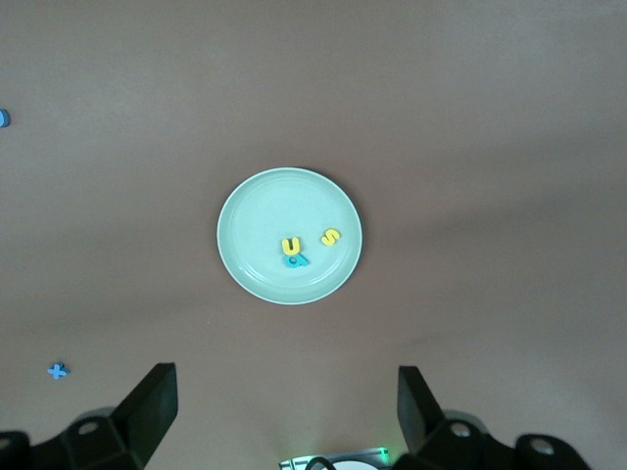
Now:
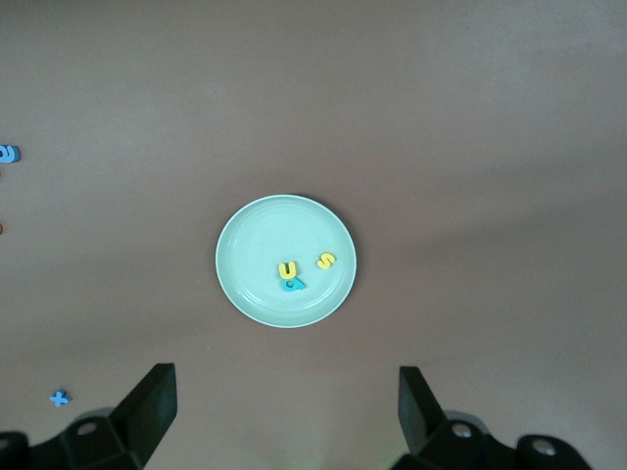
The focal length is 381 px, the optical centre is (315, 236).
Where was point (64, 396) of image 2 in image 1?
[62, 368]
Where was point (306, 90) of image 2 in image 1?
[314, 57]
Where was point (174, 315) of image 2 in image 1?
[174, 290]
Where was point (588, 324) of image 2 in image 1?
[591, 306]
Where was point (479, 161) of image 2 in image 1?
[492, 136]
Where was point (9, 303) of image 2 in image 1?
[3, 275]
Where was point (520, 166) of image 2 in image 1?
[534, 144]
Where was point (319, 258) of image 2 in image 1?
[324, 235]
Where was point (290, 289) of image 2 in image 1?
[293, 265]
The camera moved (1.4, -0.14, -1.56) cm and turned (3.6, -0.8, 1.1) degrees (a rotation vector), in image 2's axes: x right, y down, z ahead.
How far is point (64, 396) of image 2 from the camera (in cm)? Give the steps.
Match in image 1: (62, 368)
Lens distortion: small
With the camera's turn undone = (62, 368) rotated by (-3.6, 0.8, -1.1) degrees = (66, 399)
Shift in y = 399 - 396 = 3 px, too small to triangulate
Estimated depth ~ 62.2 cm
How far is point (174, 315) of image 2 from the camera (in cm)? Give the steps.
Match in image 1: (174, 290)
Lens distortion: small
With the camera's turn undone = (174, 290) rotated by (-3.6, 0.8, -1.1) degrees = (180, 317)
Shift in x = 180 - 174 = 6 px, too small to triangulate
Estimated depth ~ 58.3 cm
